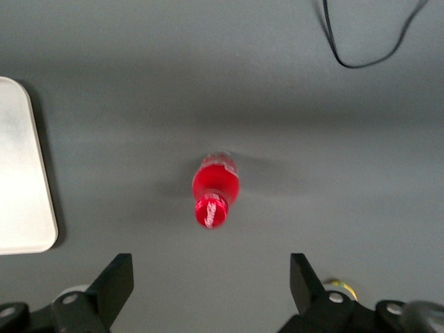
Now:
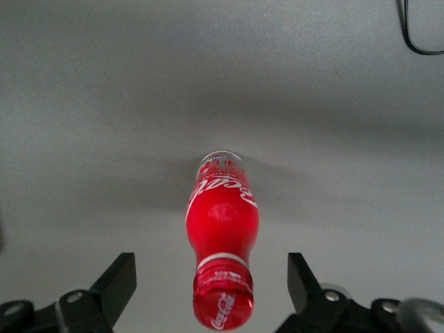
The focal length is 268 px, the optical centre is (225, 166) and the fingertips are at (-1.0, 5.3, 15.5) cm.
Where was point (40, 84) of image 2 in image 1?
[91, 116]
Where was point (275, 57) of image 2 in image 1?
[248, 81]
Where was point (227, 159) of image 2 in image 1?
[221, 154]
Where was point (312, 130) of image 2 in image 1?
[281, 129]
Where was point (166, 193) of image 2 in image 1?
[181, 186]
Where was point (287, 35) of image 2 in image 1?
[254, 66]
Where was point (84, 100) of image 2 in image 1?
[120, 124]
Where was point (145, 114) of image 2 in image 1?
[162, 129]
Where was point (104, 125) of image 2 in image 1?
[134, 140]
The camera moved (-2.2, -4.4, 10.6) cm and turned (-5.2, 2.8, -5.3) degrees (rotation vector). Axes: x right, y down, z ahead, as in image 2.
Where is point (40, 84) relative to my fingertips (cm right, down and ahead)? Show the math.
Match in image 1: (91, 116)
Lens distortion: small
Corrected for the turn = (91, 116) rotated by (5.2, -2.8, 5.3) degrees = (77, 75)
Disparity in x = 77 - 40 = 37 px
Pixels from centre = 77 - 225 = -148 px
Depth = (focal length · move right - pixels from centre · move ahead) / disparity = (268 · (-2.2) - (-148) · 10.6) / 37 = (-589.6 - (-1568.8)) / 37 = 979.2 / 37 = 26.5 cm
Right of the camera ≈ -18.5 cm
Down from the camera ≈ -8.3 cm
Offset = (right, down, depth) - fingertips = (-18.5, -8.3, 26.5) - (-1.0, 5.3, 15.5) = (-17.5, -13.6, 11.0) cm
Between the fingers? no
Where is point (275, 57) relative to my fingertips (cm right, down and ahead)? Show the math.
Match in image 1: (248, 81)
Lens distortion: small
Corrected for the turn = (248, 81) rotated by (5.2, -2.8, 5.3) degrees = (245, 56)
Disparity in x = 245 - 275 = -30 px
Pixels from centre = 245 - 225 = 20 px
Depth = (focal length · move right - pixels from centre · move ahead) / disparity = (268 · (-2.2) - 20 · 10.6) / (-30) = (-589.6 - 212) / (-30) = -801.6 / (-30) = 26.7 cm
Right of the camera = (x - centre x) · depth / focal length = (275 - 225) · 26.7 / 268 = 5.0 cm
Down from the camera = (y - centre y) · depth / focal length = (57 - 166) · 26.7 / 268 = -10.9 cm
Offset = (right, down, depth) - fingertips = (5.0, -10.9, 26.7) - (-1.0, 5.3, 15.5) = (6.0, -16.2, 11.2) cm
Between the fingers? no
